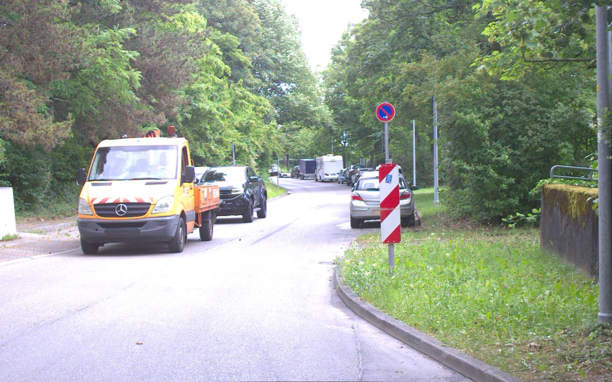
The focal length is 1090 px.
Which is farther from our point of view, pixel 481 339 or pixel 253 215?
pixel 253 215

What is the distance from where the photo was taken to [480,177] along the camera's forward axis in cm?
2303

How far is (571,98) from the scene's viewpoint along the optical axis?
76.2ft

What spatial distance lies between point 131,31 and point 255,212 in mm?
6781

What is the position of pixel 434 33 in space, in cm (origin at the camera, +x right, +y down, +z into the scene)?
(346, -406, 2906)

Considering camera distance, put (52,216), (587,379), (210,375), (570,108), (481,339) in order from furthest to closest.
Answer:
(52,216)
(570,108)
(481,339)
(210,375)
(587,379)

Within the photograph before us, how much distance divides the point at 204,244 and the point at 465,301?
42.8ft

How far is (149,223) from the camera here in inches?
811

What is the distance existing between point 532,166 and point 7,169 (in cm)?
1853

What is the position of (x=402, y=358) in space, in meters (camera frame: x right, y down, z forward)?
(0.82, 1.42, 9.08)

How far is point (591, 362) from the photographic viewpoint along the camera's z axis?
315 inches

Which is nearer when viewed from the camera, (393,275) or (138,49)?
(393,275)

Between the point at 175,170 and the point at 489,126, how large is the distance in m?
6.47

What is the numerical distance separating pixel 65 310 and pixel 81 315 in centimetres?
59

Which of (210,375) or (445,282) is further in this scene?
(445,282)

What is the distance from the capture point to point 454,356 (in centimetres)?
851

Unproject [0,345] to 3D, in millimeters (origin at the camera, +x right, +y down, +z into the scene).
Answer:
(-2727, 1417, 9824)

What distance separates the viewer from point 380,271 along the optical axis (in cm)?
1405

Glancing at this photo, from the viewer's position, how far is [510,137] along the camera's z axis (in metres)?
23.0

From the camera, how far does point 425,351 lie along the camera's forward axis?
9.12 meters

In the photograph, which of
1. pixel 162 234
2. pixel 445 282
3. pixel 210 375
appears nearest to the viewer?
pixel 210 375

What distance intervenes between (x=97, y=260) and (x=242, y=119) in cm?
3785

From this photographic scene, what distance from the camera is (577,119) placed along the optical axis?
22.4 m
